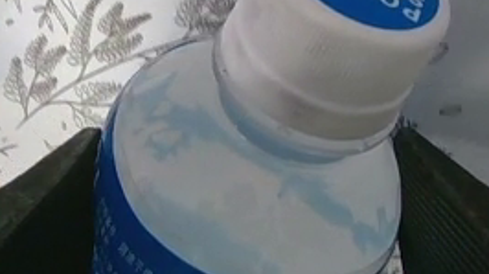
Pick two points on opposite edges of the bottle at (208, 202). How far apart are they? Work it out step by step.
Actual size ≈ 4.9 cm
Opposite edges: (99, 176), (392, 246)
Size in pixels = √((392 − 99)² + (246 − 176)²) = 301 px
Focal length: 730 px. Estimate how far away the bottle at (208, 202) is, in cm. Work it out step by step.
Distance from the camera = focal length × actual size / size in pixels = 730 × 4.9 / 301 = 11.9 cm
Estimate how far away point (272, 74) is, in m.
0.101
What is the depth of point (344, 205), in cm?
11.4
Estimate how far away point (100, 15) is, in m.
0.184
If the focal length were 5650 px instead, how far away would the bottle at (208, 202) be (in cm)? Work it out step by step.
Distance from the camera = focal length × actual size / size in pixels = 5650 × 4.9 / 301 = 92.0 cm
